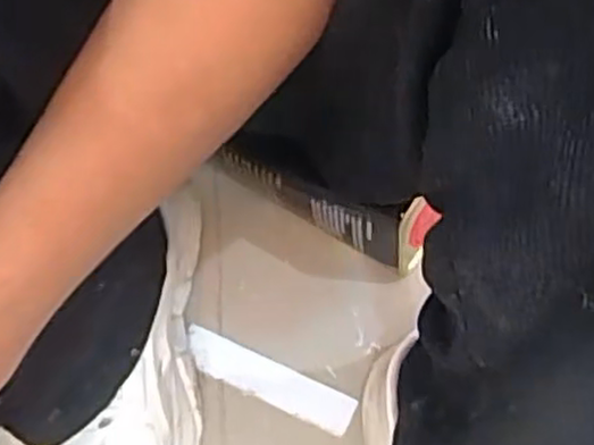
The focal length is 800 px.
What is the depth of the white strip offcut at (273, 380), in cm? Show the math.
Endpoints: (188, 344), (352, 421)
Actual size ≈ 11.6 cm
Apparent size = √((352 − 188)² + (421 − 344)²) = 181 px
Distance from the camera = focal length × actual size / apparent size = 800 × 11.6 / 181 = 51.3 cm
